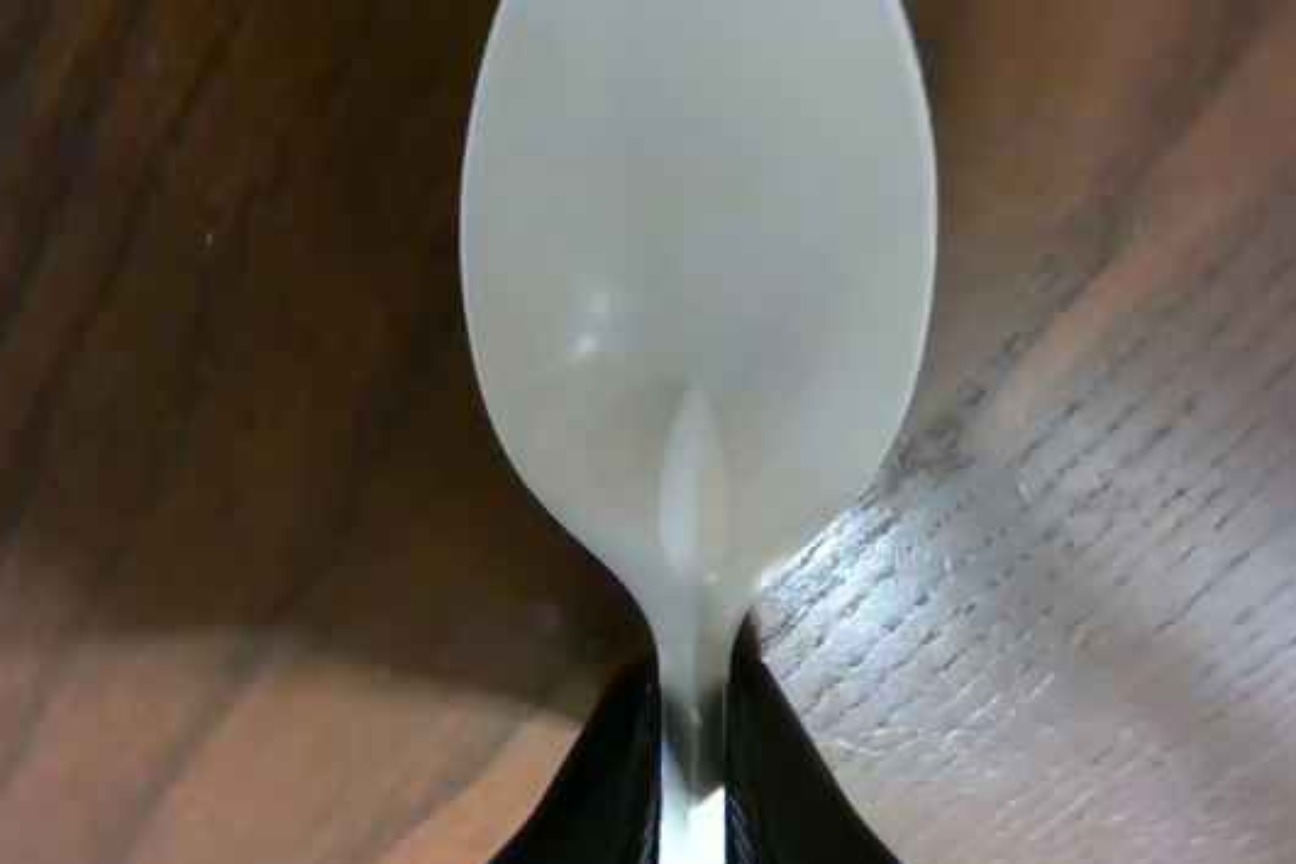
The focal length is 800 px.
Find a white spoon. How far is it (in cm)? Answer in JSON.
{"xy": [701, 208], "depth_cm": 6.8}
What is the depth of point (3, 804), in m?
0.098
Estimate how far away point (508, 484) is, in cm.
8.3
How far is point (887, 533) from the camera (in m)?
0.088
